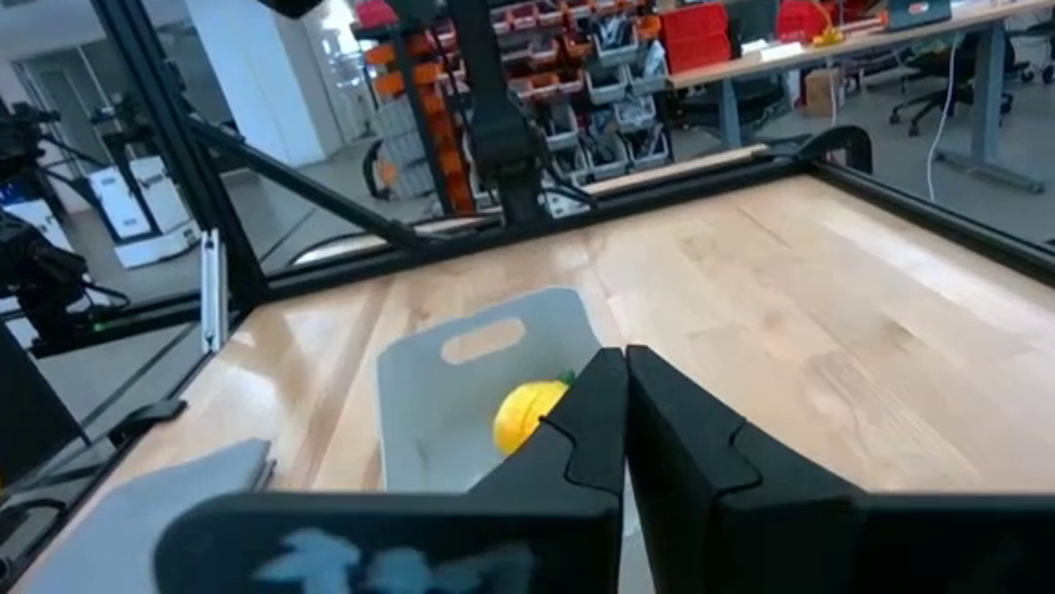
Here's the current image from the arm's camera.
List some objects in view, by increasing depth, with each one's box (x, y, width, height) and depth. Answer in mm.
- gray cloth: [24, 440, 245, 154], 352 mm
- gray plastic bin: [378, 289, 274, 305], 420 mm
- gray plastic bin: [585, 67, 43, 38], 2025 mm
- red storage bin: [661, 4, 67, 38], 2106 mm
- red storage bin: [666, 33, 66, 41], 2138 mm
- black office chair: [890, 33, 141, 103], 3026 mm
- cardboard box: [803, 67, 41, 51], 3204 mm

